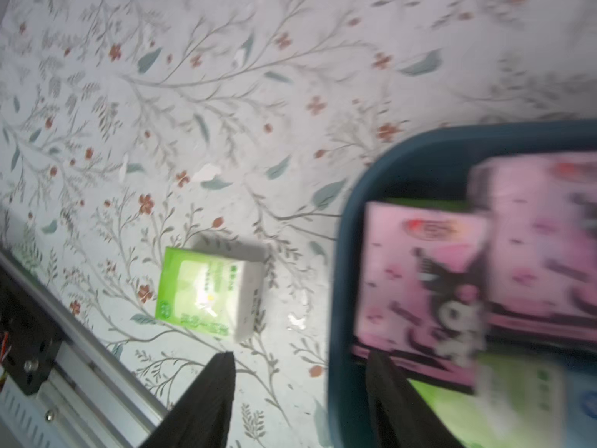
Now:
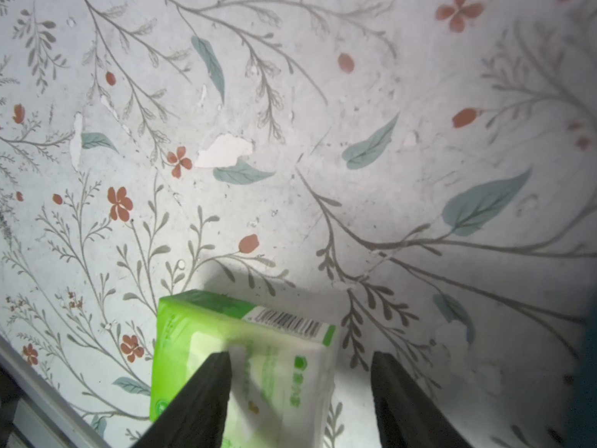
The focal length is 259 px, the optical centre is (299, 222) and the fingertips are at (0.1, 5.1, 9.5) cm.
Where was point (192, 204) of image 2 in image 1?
[188, 202]
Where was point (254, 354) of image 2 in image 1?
[211, 268]
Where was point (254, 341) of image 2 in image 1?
[212, 262]
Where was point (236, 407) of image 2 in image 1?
[201, 300]
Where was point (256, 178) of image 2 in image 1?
[223, 186]
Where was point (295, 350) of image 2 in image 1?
[232, 263]
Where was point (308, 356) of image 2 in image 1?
[238, 265]
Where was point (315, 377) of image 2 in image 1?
[242, 274]
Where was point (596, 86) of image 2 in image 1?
[370, 139]
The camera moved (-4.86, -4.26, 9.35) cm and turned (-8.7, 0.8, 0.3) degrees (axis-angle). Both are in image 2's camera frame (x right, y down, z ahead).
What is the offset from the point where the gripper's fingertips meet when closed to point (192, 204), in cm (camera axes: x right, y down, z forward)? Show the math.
In image 1: (188, 202)
Lens distortion: small
Without the rotation = (188, 202) rotated by (8.7, -0.8, -0.3) degrees = (181, 162)
Parallax in y = 162 − 204 = -42 px
Pixels from centre = 162 − 222 = -60 px
Depth = (focal length × move down − pixels from centre × move ahead) / parallax = (259 × (-4.26) − (-60) × 9.35) / (-42) = (-1103.34 − (-561)) / (-42) = -542.34 / (-42) = 12.9 cm
Right of the camera = (x − centre x) × depth / focal length = (192 − 299) × 12.9 / 259 = -5.3 cm
Down from the camera = (y − centre y) × depth / focal length = (204 − 222) × 12.9 / 259 = -0.9 cm
Offset = (right, down, depth) − fingertips = (-5.3, -0.9, 12.9) − (0.1, 5.1, 9.5) = (-5.4, -6.0, 3.4) cm
Is that point where the fingertips would close? no
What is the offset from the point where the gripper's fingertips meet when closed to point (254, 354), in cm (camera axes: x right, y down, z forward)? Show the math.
In image 1: (211, 268)
Lens distortion: small
Without the rotation = (211, 268) rotated by (8.7, -0.8, -0.3) degrees = (208, 229)
Parallax in y = 229 − 354 = -125 px
Pixels from centre = 229 − 222 = 7 px
Depth = (focal length × move down − pixels from centre × move ahead) / parallax = (259 × (-4.26) − 7 × 9.35) / (-125) = (-1103.34 − 65.45) / (-125) = -1168.79 / (-125) = 9.4 cm
Right of the camera ≈ -1.6 cm
Down from the camera ≈ 4.4 cm
Offset = (right, down, depth) − fingertips = (-1.6, 4.4, 9.4) − (0.1, 5.1, 9.5) = (-1.7, -0.7, -0.1) cm
Is that point where the fingertips would close? yes
